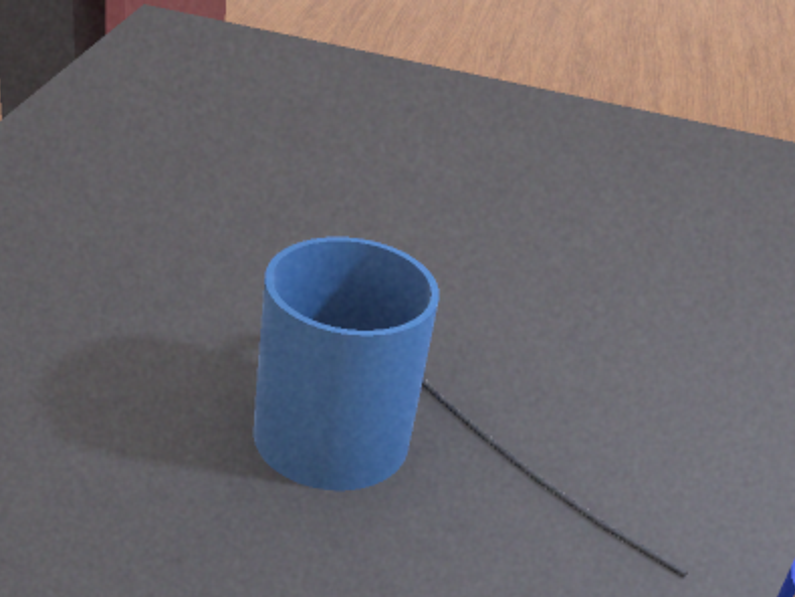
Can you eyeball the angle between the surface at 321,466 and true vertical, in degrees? 1 deg.
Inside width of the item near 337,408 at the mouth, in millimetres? 77 millimeters.
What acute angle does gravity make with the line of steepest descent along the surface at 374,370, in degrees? 0 deg.
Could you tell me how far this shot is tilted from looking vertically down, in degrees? 56 deg.
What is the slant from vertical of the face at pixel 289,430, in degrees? 0 deg.
